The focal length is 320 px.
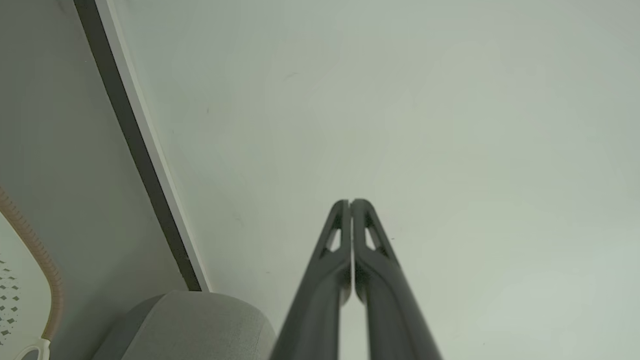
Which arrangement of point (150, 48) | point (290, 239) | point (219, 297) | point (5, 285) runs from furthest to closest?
1. point (290, 239)
2. point (219, 297)
3. point (150, 48)
4. point (5, 285)

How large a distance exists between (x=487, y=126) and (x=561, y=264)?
0.482 meters

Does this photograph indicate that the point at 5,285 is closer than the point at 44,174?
Yes

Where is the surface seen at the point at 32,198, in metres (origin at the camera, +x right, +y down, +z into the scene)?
(-0.455, 0.030, 0.521)

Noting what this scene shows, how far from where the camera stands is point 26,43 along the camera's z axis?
1.641 ft

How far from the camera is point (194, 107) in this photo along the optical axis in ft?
2.209

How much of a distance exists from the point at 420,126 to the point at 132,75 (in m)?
0.581

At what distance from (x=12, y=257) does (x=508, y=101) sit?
2.593 feet

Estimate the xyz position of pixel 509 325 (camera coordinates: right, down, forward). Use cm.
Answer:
(59.6, 45.9, 93.5)

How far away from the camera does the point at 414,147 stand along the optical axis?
66.5 centimetres

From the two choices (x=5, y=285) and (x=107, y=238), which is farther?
(x=107, y=238)

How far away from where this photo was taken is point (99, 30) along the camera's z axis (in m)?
0.605

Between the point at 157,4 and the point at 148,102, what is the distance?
0.194m

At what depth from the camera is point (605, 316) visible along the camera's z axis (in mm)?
869

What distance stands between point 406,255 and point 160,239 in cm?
65.0

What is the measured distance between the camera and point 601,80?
1.795 ft

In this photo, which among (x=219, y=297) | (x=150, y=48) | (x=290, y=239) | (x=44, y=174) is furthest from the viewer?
(x=290, y=239)

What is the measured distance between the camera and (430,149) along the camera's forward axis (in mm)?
664

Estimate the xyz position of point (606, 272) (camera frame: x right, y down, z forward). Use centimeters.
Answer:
(77.9, 25.3, 78.0)

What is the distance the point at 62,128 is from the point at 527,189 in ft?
3.072

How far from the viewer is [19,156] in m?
0.498

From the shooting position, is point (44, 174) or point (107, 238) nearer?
point (44, 174)

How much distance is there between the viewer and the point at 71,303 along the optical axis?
1.932 feet
